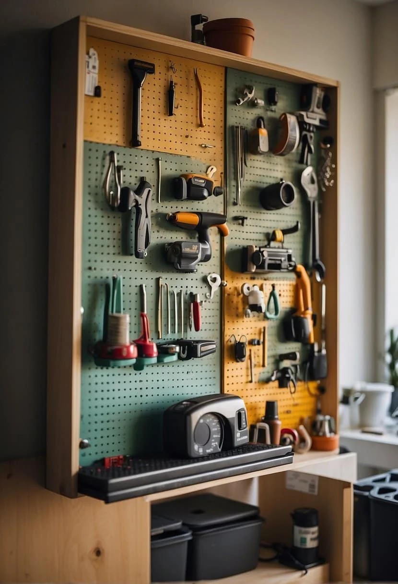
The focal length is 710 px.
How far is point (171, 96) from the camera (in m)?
2.383
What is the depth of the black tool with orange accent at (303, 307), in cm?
277.1
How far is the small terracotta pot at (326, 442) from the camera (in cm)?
278.9
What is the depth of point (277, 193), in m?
2.664
